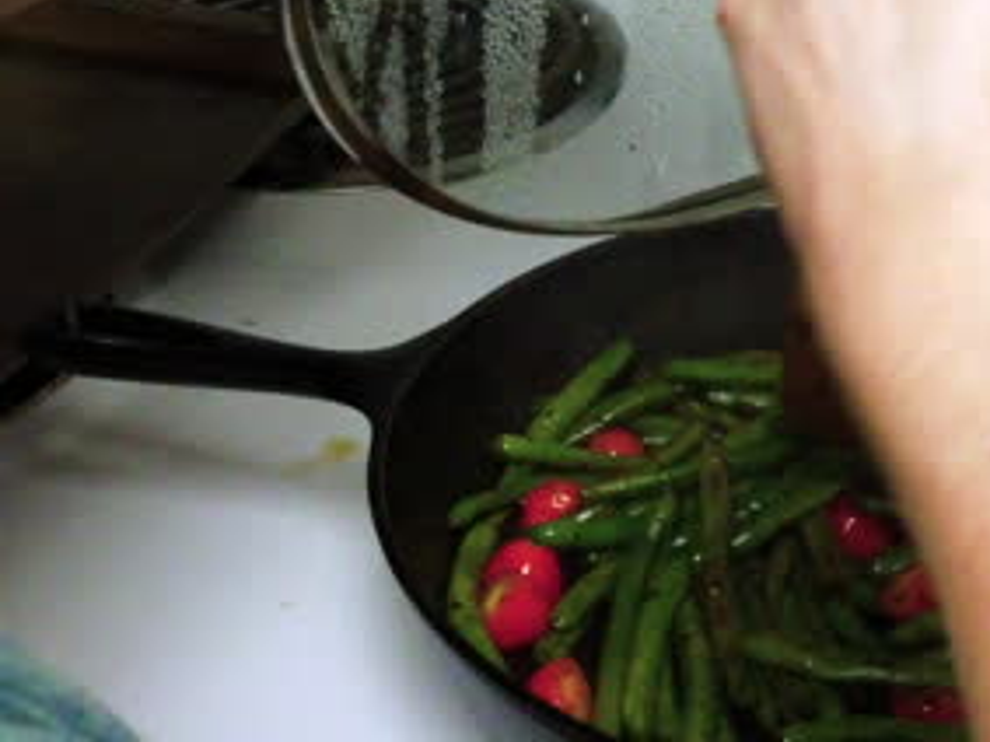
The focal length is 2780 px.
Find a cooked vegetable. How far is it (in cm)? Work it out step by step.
Pixel: (844, 666)
Opposite edges: (739, 642), (953, 680)
Size in pixels = √((953 - 739)² + (680 - 642)²) = 217 px
True size ≈ 6.3 cm
Depth = focal length × true size / size in pixels = 2780 × 6.3 / 217 = 80.7 cm
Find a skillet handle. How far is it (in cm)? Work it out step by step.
Pixel: (215, 358)
Opposite edges: (29, 337), (400, 379)
Size in pixels = √((400 - 29)² + (379 - 337)²) = 373 px
True size ≈ 10.8 cm
Depth = focal length × true size / size in pixels = 2780 × 10.8 / 373 = 80.5 cm
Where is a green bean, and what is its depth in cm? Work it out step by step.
Pixel: (718, 572)
Opposite edges: (708, 446), (736, 701)
Size in pixels = √((736 - 708)² + (701 - 446)²) = 257 px
True size ≈ 7.9 cm
Depth = focal length × true size / size in pixels = 2780 × 7.9 / 257 = 85.5 cm
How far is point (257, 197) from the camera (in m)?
0.986
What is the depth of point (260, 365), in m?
0.805
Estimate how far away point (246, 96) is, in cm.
92.5
